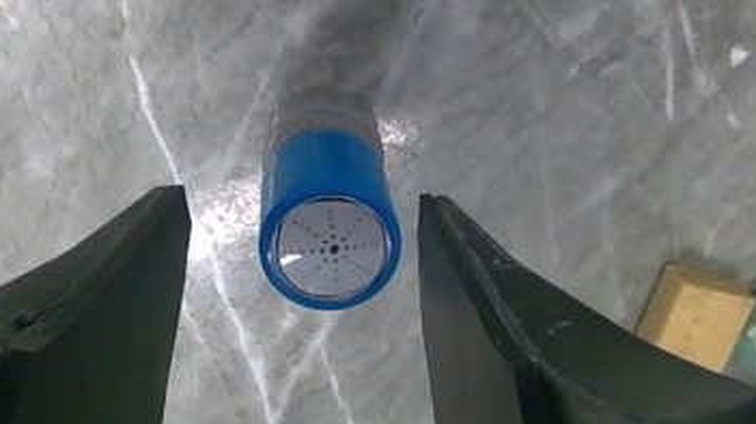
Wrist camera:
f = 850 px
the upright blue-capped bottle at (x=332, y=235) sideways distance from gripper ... 0.5 cm to the right
